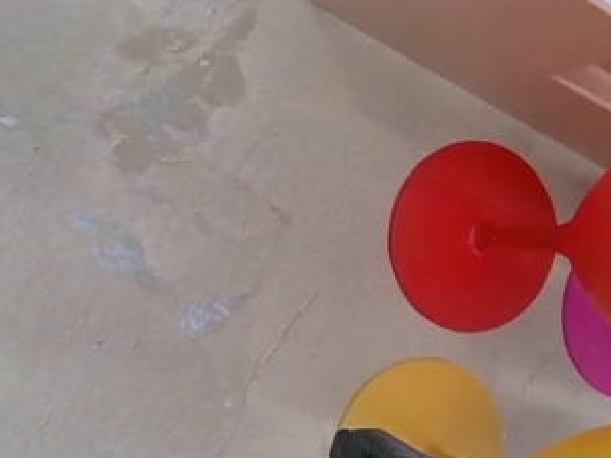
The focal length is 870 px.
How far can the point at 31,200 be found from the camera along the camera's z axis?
0.931 ft

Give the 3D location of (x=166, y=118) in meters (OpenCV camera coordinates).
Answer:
(-0.050, -0.039, 0.306)

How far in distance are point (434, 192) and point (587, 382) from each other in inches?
4.26

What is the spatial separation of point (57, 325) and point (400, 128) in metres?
0.150

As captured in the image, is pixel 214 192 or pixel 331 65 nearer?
pixel 214 192

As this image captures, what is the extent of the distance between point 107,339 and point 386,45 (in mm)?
151

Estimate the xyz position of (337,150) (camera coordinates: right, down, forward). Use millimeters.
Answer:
(10, -29, 335)

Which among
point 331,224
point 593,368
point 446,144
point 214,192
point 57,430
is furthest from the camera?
point 593,368

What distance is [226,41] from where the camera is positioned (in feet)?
1.037

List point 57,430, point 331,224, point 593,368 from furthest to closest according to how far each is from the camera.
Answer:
1. point 593,368
2. point 331,224
3. point 57,430

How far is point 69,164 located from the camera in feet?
0.951

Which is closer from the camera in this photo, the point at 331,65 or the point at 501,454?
the point at 331,65

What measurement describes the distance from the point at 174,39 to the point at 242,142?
0.044 meters

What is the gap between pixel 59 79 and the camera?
289 millimetres

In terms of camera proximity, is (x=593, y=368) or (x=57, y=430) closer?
(x=57, y=430)

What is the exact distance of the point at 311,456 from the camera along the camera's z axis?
32.9 centimetres

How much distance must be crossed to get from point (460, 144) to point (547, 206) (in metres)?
0.046

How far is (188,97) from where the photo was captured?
30.9 centimetres

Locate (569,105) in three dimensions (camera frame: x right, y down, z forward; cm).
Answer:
(9.3, -4.4, 34.5)

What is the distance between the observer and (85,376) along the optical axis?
0.291m

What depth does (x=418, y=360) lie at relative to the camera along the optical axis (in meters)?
0.349

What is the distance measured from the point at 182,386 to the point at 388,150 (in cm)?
11.9

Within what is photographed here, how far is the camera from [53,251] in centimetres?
28.7
